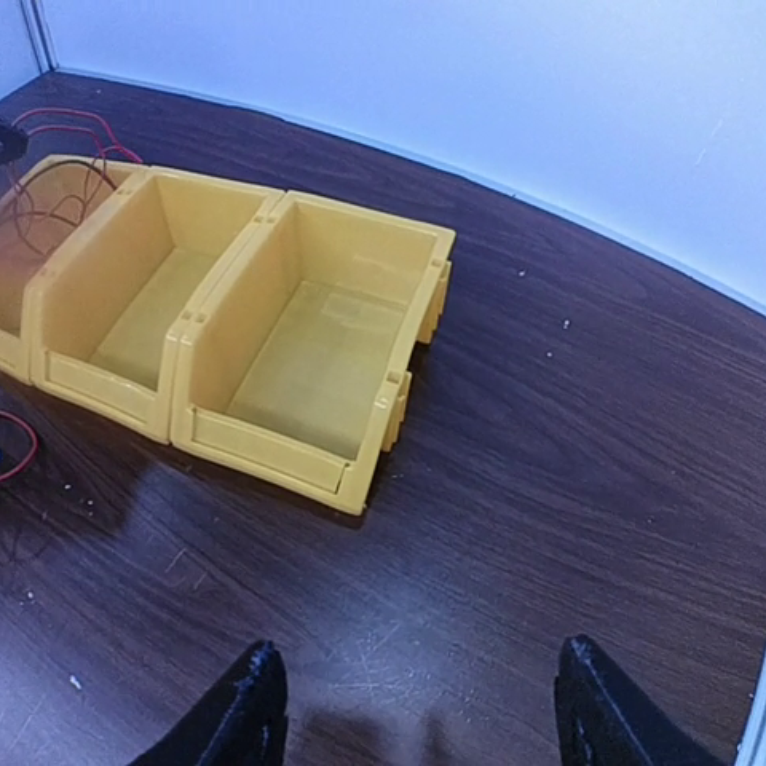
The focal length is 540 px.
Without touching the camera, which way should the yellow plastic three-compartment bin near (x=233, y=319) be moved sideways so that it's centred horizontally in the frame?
right
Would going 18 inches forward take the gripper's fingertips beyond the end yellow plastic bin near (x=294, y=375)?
Yes.
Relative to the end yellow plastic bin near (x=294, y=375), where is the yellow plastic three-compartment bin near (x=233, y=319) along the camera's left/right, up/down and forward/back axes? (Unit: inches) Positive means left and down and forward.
1.1, -1.3, -1.7
